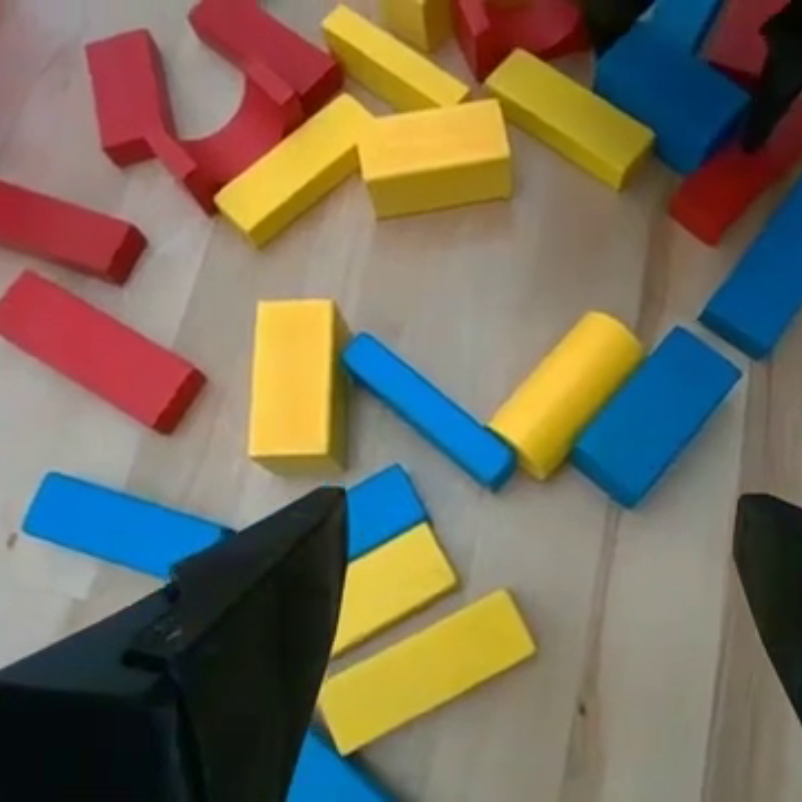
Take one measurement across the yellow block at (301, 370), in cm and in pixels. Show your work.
True size ≈ 6.6 cm
Edges: (294, 473), (306, 300)
Apparent size = sqrt((306 - 294)^2 + (473 - 300)^2) = 173 px
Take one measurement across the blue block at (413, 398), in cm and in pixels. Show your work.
True size ≈ 7.8 cm
Edges: (348, 345), (508, 476)
Apparent size = sqrt((508 - 348)^2 + (476 - 345)^2) = 207 px
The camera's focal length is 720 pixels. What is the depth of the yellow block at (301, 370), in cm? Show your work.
Depth = focal length * true size / apparent size = 720 * 6.6 / 173 = 27.5 cm
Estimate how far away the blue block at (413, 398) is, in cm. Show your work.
Depth = focal length * true size / apparent size = 720 * 7.8 / 207 = 27.1 cm
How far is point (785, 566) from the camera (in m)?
0.092
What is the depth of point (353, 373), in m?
0.276
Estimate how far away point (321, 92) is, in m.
0.327
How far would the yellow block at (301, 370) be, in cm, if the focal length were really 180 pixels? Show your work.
Depth = focal length * true size / apparent size = 180 * 6.6 / 173 = 6.9 cm
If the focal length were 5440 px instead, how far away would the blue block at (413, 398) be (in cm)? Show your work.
Depth = focal length * true size / apparent size = 5440 * 7.8 / 207 = 205.0 cm
